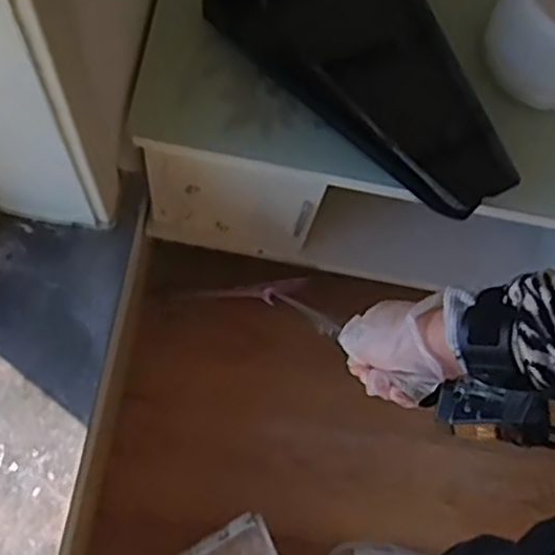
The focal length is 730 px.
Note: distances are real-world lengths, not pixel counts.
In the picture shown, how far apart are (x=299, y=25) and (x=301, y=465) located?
0.77 m

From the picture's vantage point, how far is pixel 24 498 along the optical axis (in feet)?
2.71

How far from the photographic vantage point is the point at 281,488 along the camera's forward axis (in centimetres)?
131.1

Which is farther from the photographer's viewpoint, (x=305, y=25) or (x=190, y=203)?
(x=190, y=203)

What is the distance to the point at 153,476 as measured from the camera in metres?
1.24

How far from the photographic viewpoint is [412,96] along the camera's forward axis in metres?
0.92

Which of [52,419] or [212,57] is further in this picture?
[212,57]

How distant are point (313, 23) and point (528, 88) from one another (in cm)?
31.8

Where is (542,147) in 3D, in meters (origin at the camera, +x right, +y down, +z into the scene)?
(0.476, -0.232, 1.299)

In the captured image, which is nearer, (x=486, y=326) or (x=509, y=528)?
(x=486, y=326)

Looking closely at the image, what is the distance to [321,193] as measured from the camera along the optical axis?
1059 mm

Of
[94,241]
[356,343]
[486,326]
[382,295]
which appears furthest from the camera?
[382,295]

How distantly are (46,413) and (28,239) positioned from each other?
21.3 cm

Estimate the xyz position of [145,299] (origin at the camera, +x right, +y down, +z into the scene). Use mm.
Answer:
(-217, 37, 1234)

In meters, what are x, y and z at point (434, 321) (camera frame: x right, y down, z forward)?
(0.111, 0.031, 0.512)

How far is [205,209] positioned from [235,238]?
99mm

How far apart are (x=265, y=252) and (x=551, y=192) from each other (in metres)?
0.57

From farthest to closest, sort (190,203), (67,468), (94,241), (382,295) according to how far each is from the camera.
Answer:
(382,295) > (190,203) > (94,241) > (67,468)

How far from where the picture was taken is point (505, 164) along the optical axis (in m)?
0.90

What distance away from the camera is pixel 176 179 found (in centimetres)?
107.6

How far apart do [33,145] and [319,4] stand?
380 millimetres

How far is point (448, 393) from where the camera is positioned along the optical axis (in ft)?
1.56

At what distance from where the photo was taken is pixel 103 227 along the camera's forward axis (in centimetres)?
92.1
